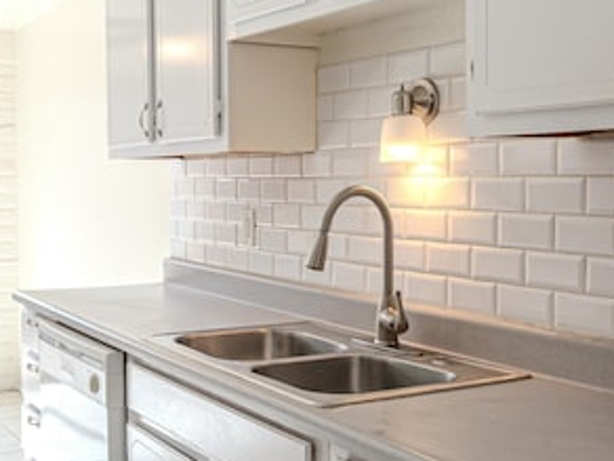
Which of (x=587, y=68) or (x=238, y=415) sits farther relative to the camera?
(x=238, y=415)

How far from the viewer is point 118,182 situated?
4047mm

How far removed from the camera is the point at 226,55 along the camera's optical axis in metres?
2.55

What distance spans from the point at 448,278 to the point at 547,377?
1.33 ft

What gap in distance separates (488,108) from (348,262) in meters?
0.99

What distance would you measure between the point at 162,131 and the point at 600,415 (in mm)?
1766

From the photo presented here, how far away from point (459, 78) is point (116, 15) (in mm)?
1574

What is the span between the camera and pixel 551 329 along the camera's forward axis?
197 cm

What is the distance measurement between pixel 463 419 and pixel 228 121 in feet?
4.24

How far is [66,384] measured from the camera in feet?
8.89

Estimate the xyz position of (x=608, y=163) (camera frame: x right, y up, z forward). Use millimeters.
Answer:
(613, 140, 1847)

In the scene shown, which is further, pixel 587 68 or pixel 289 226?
pixel 289 226

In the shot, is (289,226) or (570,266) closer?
(570,266)

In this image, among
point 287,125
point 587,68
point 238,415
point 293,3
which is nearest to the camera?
point 587,68

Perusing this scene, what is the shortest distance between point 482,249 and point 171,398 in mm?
862

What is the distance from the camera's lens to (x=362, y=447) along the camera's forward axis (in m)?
1.49

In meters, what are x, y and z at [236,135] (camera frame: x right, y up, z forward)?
(-0.22, 0.29, 2.58)

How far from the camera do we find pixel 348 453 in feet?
5.16

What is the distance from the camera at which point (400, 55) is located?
2.36m

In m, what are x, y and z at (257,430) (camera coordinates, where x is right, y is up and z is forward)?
(-0.11, -0.42, 1.81)

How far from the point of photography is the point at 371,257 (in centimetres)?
249

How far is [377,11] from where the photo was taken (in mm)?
2239

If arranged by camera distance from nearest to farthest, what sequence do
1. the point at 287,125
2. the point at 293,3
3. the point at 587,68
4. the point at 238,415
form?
the point at 587,68 < the point at 238,415 < the point at 293,3 < the point at 287,125
